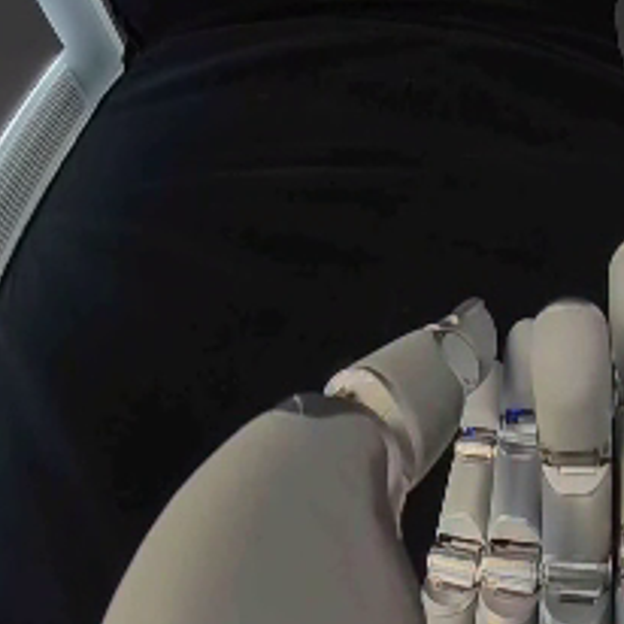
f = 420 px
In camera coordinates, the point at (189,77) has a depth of 133.0cm.
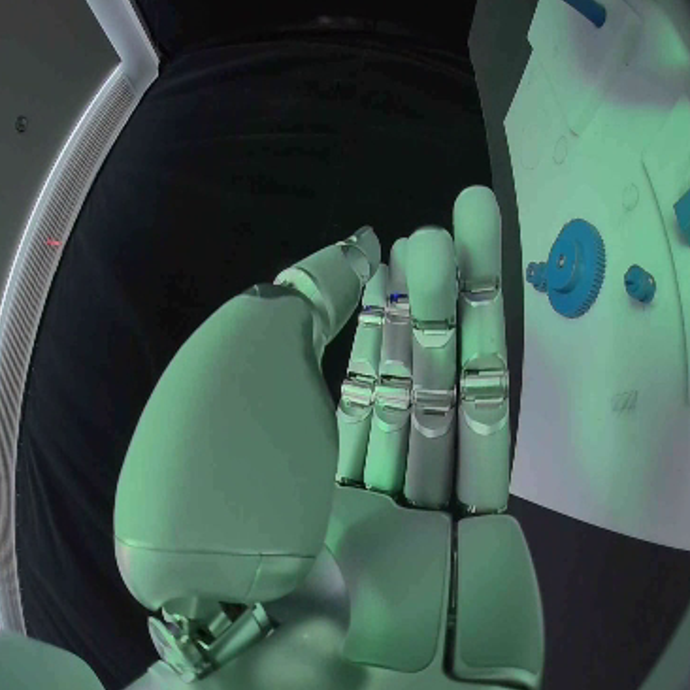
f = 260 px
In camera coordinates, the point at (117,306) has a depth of 65.6cm.
